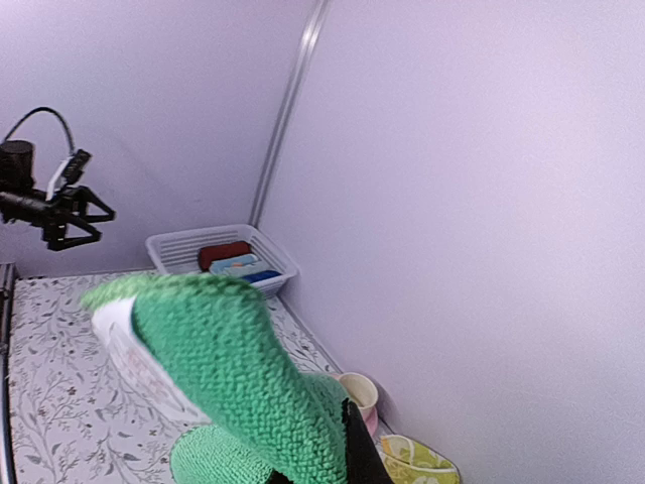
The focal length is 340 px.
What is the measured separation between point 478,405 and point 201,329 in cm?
61.5

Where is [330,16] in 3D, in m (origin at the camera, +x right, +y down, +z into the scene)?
(0.015, -0.575, 0.759)

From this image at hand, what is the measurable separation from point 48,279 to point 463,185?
962 millimetres

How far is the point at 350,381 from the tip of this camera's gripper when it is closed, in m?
0.612

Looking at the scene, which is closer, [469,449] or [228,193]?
[469,449]

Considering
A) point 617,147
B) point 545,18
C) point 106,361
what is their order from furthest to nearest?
1. point 106,361
2. point 545,18
3. point 617,147

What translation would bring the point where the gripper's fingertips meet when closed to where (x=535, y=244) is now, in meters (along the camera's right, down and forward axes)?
(0.317, -0.045, 0.357)

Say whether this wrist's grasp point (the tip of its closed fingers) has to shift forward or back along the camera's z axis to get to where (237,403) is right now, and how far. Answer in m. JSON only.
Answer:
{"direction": "back", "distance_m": 0.033}

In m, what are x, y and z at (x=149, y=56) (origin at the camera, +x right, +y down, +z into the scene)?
(-0.389, -0.407, 0.623)

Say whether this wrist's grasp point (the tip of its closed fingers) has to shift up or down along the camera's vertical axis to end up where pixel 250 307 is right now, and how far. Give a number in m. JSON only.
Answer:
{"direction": "up", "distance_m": 0.040}

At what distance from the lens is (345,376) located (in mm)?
653

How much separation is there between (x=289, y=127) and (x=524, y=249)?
0.681 m

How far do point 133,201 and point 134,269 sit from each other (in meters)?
0.222

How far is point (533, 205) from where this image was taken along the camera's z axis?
44.9 cm

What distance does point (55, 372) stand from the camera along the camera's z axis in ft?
1.618

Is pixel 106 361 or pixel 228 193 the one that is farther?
pixel 228 193

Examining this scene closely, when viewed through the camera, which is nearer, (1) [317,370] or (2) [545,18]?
(2) [545,18]

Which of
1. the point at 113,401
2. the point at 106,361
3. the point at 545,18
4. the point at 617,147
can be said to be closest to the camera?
the point at 617,147

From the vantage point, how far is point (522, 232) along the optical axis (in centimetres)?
46.7

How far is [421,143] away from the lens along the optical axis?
0.599 m

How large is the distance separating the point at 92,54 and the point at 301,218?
0.649m

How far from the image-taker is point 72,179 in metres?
0.434

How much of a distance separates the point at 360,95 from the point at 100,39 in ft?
1.930

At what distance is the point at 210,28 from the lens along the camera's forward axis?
664 mm

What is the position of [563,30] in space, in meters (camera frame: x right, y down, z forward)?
(0.363, -0.317, 0.365)

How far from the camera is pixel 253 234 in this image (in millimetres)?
1025

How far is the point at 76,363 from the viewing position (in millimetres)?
533
